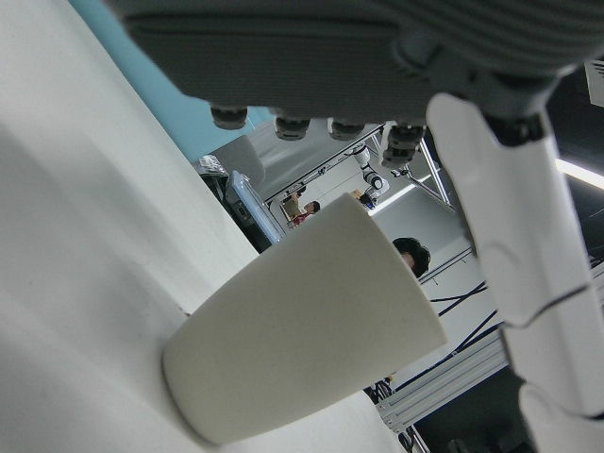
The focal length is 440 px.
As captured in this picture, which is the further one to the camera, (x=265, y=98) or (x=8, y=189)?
(x=8, y=189)

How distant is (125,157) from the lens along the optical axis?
1.017 feet

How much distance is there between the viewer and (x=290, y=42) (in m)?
0.076

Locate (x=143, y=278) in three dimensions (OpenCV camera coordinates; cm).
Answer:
(-8.1, 2.8, 22.2)

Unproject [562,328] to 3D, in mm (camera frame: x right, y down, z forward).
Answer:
(48, 19, 81)

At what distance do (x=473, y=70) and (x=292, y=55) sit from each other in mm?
31

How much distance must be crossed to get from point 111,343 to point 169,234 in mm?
141

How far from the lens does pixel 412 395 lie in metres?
0.760

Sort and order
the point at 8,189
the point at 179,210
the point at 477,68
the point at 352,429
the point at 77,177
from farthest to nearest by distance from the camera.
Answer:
the point at 352,429 → the point at 179,210 → the point at 77,177 → the point at 8,189 → the point at 477,68

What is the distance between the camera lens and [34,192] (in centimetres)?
17.4

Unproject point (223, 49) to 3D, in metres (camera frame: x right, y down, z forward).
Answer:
(-0.015, -0.032, 0.079)

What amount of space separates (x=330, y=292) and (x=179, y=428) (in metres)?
0.081

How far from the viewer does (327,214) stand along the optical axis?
182 millimetres

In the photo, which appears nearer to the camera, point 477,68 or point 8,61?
point 477,68

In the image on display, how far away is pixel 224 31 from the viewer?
0.248 ft

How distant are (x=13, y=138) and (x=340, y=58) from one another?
0.167m

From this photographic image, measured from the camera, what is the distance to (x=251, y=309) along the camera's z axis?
170 mm

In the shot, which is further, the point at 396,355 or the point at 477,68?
the point at 396,355

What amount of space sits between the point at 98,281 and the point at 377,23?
15.5cm

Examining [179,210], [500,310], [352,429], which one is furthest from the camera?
[352,429]

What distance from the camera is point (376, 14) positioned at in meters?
0.072

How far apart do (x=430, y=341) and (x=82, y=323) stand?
0.416ft

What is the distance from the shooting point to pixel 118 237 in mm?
222
